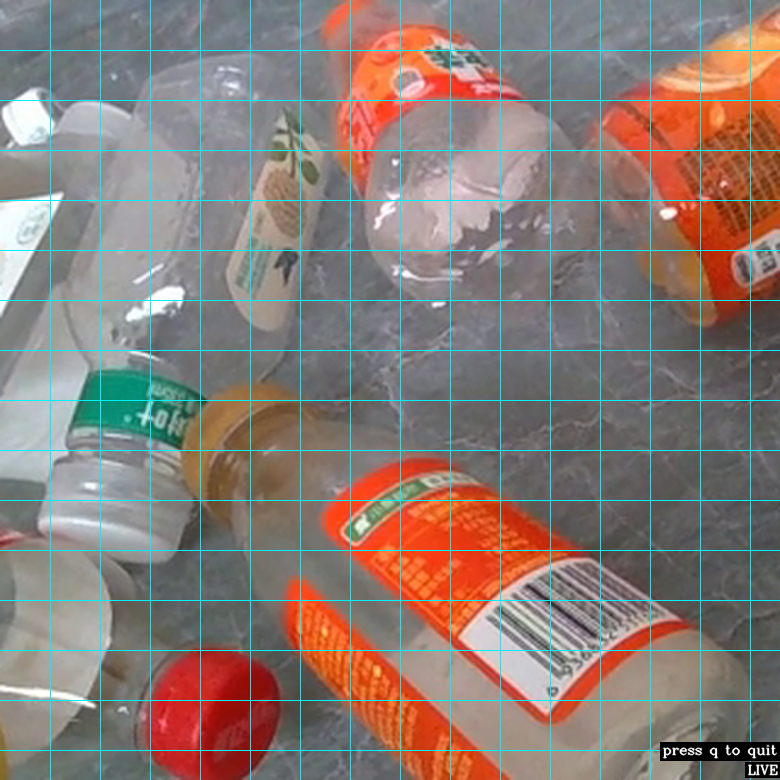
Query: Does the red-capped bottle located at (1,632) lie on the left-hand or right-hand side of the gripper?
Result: left
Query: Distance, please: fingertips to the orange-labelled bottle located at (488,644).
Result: 0.082m
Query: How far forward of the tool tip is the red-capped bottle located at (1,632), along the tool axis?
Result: 0.118m
